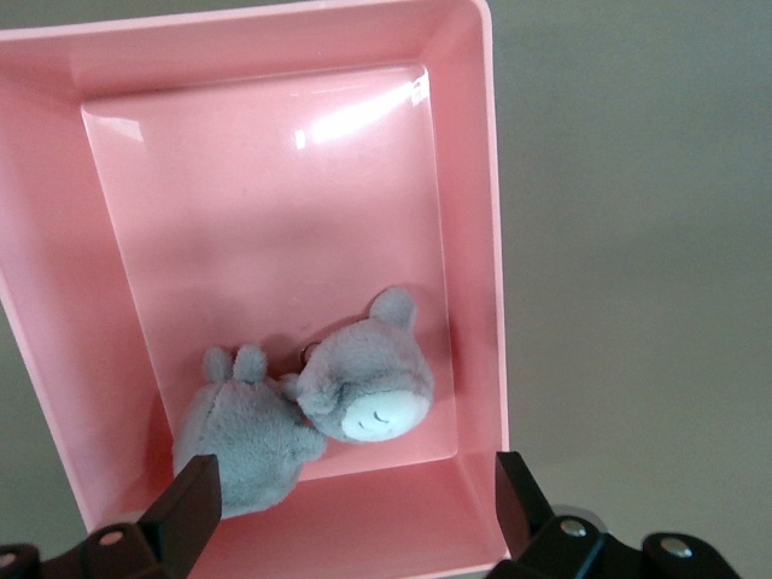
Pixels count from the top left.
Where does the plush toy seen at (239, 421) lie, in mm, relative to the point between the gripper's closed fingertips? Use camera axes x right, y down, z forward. -84, 23, 131
